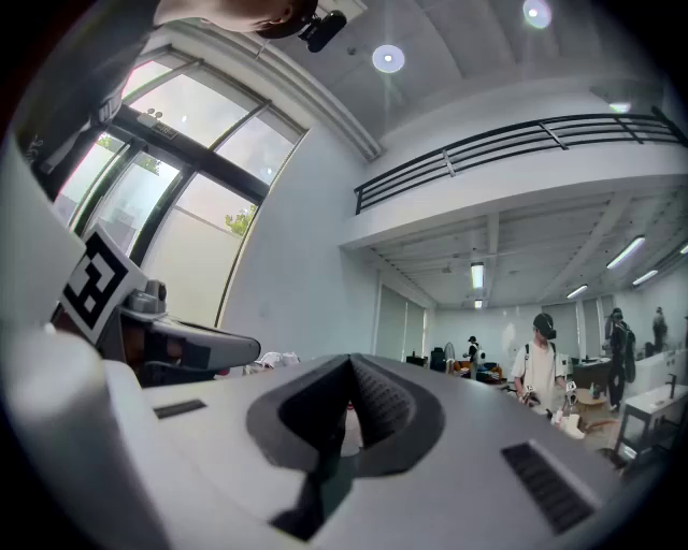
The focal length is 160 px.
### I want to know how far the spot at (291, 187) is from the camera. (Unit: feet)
6.1 feet

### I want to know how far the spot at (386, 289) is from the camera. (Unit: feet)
11.8 feet

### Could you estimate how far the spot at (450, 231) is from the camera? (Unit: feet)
6.5 feet

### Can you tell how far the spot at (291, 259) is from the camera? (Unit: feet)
5.9 feet

